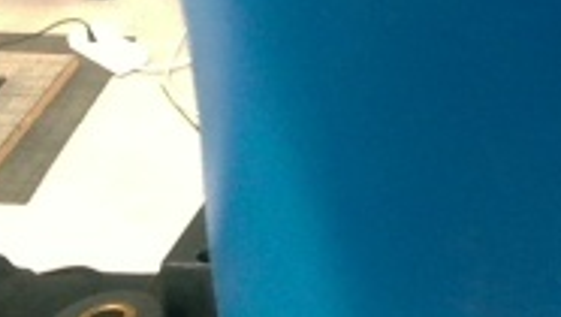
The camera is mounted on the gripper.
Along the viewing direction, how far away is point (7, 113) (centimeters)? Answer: 171.9 cm
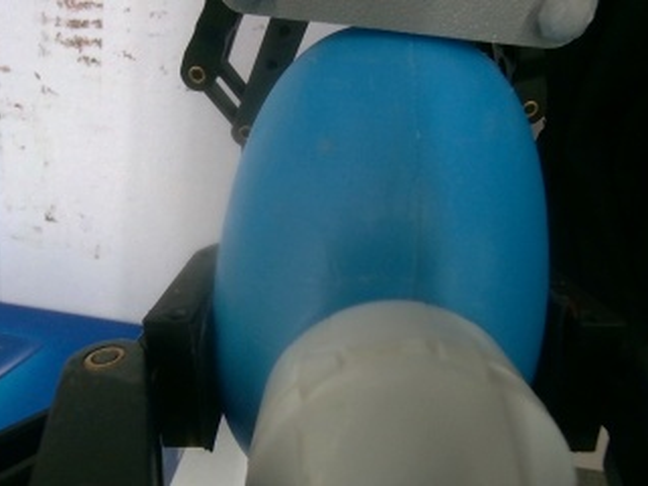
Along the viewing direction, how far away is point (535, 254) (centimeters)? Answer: 7.8 cm
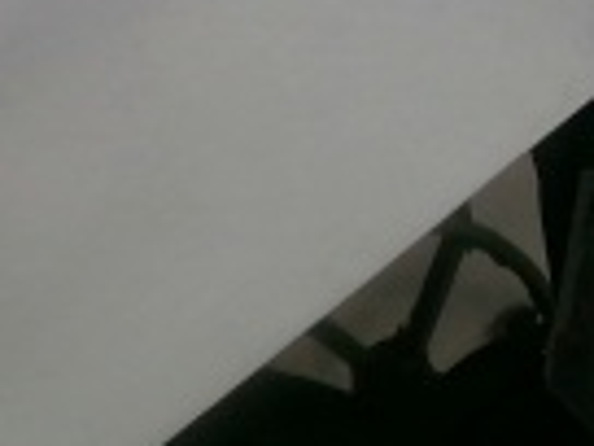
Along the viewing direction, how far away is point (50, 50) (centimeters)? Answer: 23.2 cm
